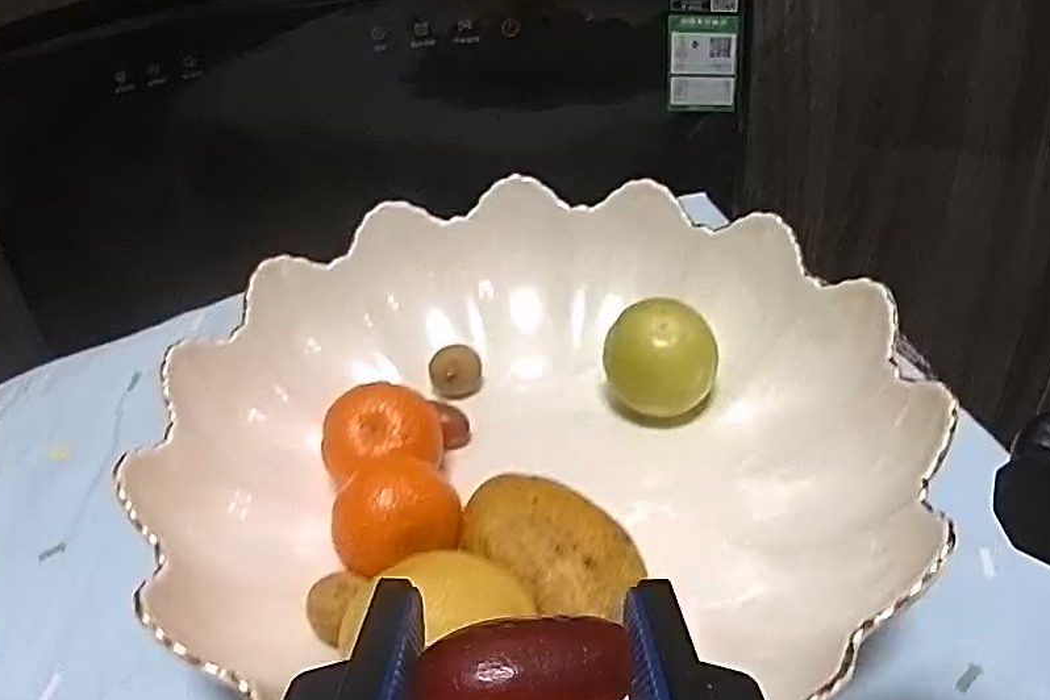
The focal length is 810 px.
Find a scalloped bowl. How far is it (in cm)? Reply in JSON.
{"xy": [783, 509], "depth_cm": 28.8}
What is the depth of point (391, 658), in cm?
9.9
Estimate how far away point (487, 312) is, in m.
0.371
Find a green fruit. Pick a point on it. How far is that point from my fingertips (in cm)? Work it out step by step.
Where the fingertips would meet: pixel (519, 607), depth ≈ 13.1 cm
Green fruit: pixel (659, 349), depth ≈ 31.2 cm
Forward = object depth − fingertip depth = 31.2 − 13.1 = 18.1 cm
Right of the fingertips ≈ 5.5 cm
Down from the fingertips ≈ -5.3 cm
Total distance = √(forward² + right² + down²) = √(18.1² + 5.5² + (-5.3)²) = 19.6 cm
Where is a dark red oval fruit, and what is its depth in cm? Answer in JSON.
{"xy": [499, 682], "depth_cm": 10.5}
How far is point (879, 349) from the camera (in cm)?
28.1
